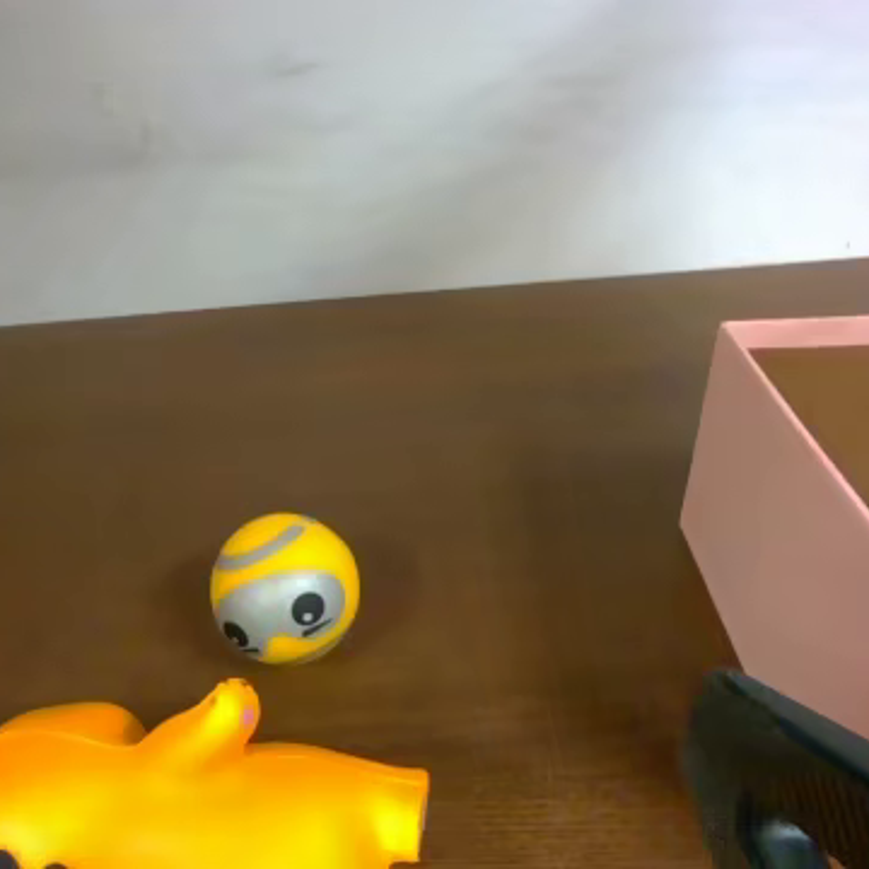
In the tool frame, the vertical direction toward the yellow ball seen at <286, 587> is down.
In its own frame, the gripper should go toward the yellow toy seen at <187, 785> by 1.4 inches to the left and 4.4 inches down.
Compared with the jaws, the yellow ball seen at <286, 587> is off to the left.
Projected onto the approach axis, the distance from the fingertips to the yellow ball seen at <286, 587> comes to 6.6 inches.
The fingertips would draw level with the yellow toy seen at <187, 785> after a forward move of 3.3 inches.
